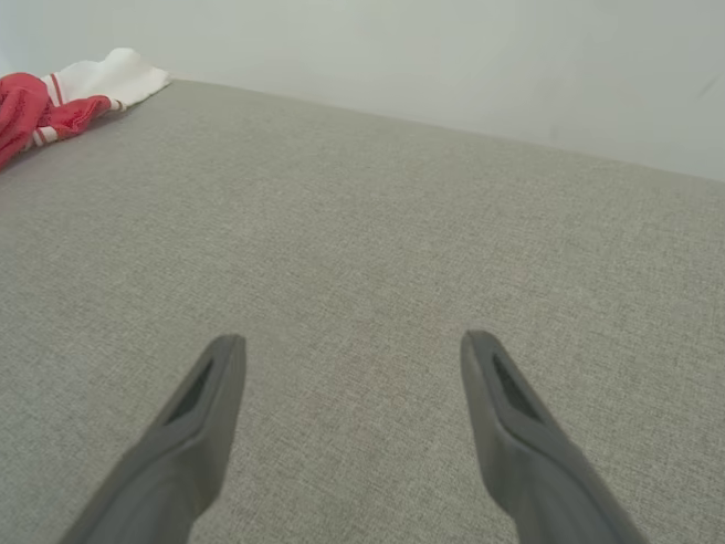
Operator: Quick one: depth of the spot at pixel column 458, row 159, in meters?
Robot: Approximately 0.380 m.
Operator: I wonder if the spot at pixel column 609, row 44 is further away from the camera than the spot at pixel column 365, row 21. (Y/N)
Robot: N
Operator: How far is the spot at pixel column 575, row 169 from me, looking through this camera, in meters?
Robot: 0.366 m or so.
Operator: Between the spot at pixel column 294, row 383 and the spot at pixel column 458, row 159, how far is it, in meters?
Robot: Looks like 0.217 m.
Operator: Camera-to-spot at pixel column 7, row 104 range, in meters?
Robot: It's 0.428 m away.
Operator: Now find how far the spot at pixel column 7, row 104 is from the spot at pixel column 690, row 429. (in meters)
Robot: About 0.499 m.
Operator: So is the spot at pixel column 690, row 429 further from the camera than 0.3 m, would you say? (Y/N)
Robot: N
